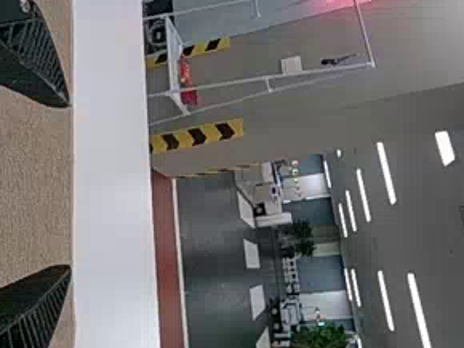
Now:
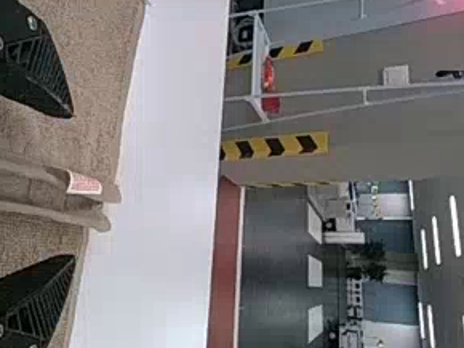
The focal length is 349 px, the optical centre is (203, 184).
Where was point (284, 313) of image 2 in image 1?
[227, 295]
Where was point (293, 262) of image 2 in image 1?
[230, 248]
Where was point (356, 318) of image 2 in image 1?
[294, 293]
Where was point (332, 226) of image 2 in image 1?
[262, 211]
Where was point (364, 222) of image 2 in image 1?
[290, 204]
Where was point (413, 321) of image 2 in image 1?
[342, 286]
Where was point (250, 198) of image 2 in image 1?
[182, 190]
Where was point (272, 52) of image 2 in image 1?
[186, 50]
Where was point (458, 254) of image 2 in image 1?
[368, 219]
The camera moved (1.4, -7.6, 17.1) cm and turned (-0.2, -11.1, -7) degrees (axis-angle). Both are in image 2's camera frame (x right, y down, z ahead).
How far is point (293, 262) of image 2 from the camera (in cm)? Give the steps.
In image 1: (230, 248)
Lens distortion: small
Corrected for the turn = (230, 248) rotated by (0.2, 11.1, 7) degrees = (291, 256)
Shift in y = 256 - 262 = -6 px, too small to triangulate
Depth ~ 503.3 cm
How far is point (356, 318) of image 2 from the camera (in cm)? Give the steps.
In image 1: (294, 293)
Lens distortion: small
Corrected for the turn = (294, 293) rotated by (0.2, 11.1, 7) degrees = (355, 314)
Shift in y = 314 - 318 = -4 px, too small to triangulate
Depth ~ 1198.3 cm
